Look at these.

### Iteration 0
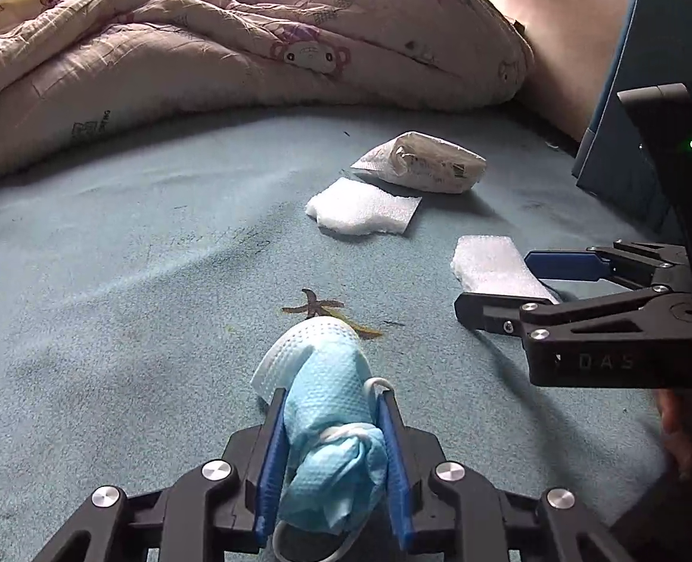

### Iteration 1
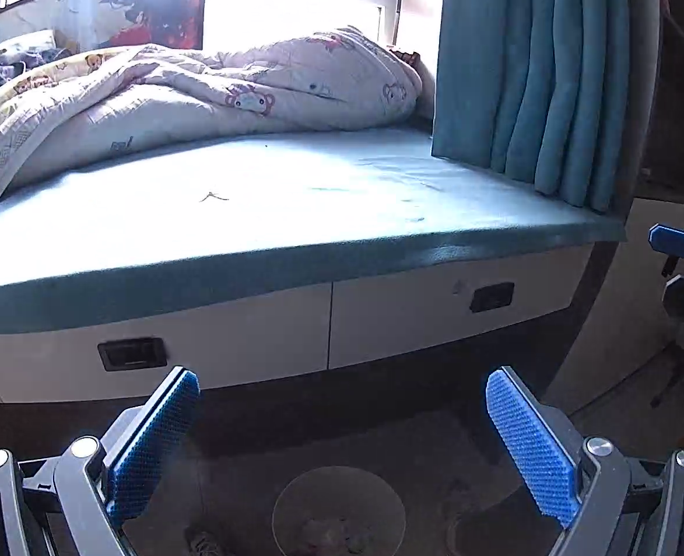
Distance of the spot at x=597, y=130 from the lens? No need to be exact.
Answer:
about 0.43 m
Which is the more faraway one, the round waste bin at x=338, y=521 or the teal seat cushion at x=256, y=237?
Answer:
the round waste bin
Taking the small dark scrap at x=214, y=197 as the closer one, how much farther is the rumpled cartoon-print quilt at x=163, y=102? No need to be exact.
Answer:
about 0.19 m
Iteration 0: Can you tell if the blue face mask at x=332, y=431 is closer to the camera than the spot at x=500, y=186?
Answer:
yes
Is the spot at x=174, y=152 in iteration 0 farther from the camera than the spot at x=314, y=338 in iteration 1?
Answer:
no
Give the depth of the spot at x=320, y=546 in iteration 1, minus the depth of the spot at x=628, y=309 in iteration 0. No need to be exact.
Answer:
0.56 m
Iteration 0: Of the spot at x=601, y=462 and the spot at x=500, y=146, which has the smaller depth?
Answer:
the spot at x=601, y=462
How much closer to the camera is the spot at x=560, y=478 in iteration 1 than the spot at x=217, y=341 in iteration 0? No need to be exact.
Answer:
0.09 m
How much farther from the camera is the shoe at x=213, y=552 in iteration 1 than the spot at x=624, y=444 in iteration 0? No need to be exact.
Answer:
0.42 m
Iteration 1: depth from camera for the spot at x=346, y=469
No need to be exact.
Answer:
about 0.62 m
